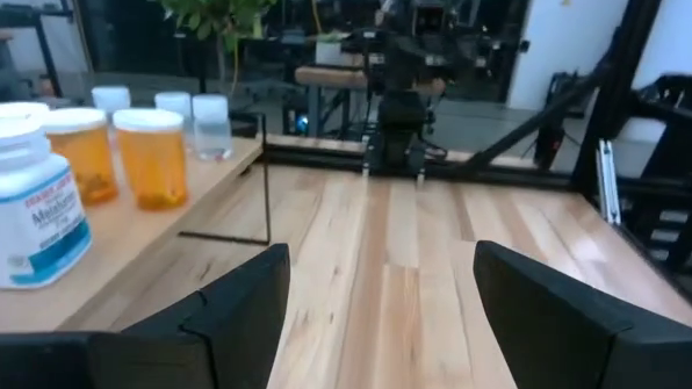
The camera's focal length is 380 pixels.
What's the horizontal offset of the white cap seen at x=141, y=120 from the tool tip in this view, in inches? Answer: 6.1 in left
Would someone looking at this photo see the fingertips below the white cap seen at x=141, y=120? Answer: yes
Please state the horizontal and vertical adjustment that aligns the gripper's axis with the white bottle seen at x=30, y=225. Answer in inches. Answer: 6.7 in left / 1.0 in down
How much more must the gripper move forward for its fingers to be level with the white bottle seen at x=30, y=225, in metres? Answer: 0.075 m
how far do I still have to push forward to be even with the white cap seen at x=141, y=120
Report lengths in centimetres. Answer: 16.6 cm
